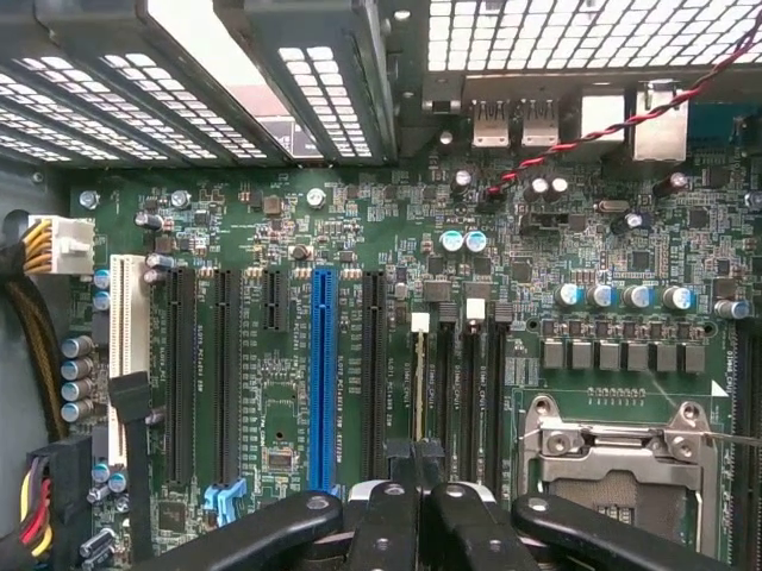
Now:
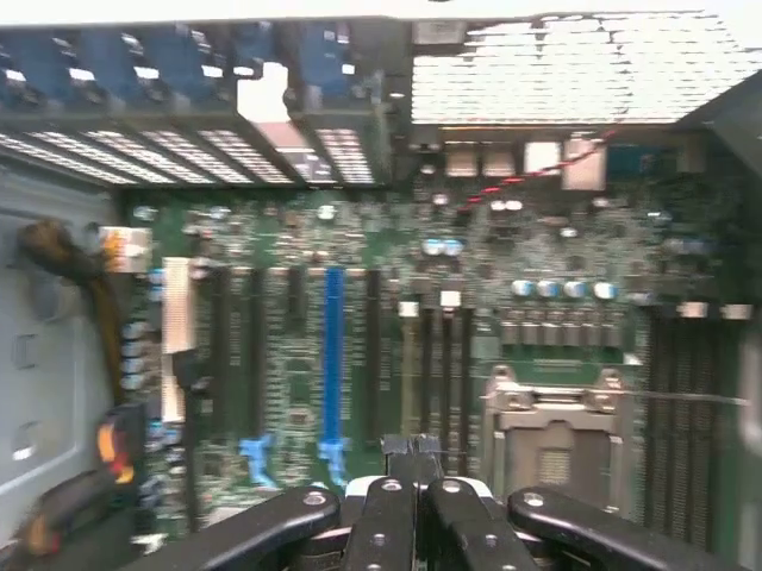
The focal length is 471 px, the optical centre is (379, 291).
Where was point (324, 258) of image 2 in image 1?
[312, 256]
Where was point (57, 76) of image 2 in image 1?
out of view
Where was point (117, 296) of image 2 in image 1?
[47, 304]
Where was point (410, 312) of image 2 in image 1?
[422, 325]
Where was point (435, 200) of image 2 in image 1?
[454, 180]
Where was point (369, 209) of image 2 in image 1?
[369, 193]
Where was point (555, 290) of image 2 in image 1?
[613, 297]
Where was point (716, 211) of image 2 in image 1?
out of view
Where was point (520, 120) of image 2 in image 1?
[572, 64]
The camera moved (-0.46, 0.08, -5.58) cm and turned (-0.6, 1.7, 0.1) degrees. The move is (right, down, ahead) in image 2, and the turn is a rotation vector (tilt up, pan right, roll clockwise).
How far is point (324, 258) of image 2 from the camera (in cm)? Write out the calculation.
Match in image 1: (312, 256)
Lens distortion: small
Corrected for the turn = (312, 256) rotated by (0.6, -1.7, -0.1) degrees = (298, 251)
Parallax in x = 298 - 324 = -26 px
Pixels from centre = 298 - 379 = -81 px
Depth = (focal length * move right - pixels from centre * move ahead) / parallax = (471 * (-0.46) - (-81) * (-5.58)) / (-26) = (-216.66 - 451.98) / (-26) = -668.64 / (-26) = 25.7 cm
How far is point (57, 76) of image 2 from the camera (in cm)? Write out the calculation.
Match in image 1: out of view, so can't triangulate
Depth by eye: about 13.6 cm
